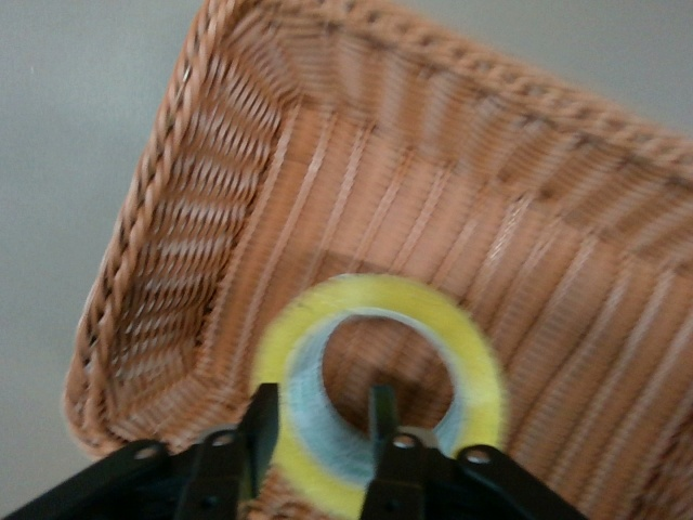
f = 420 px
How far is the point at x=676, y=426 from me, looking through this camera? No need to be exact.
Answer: Approx. 23 centimeters.
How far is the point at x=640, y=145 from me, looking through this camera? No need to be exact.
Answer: Approx. 17 centimeters.
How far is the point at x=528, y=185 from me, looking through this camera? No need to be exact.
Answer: Approx. 22 centimeters.
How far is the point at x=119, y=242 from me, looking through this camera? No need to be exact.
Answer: Approx. 19 centimeters.
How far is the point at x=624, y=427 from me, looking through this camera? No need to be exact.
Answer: Approx. 23 centimeters.
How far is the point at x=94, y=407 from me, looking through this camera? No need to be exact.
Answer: Approx. 20 centimeters.
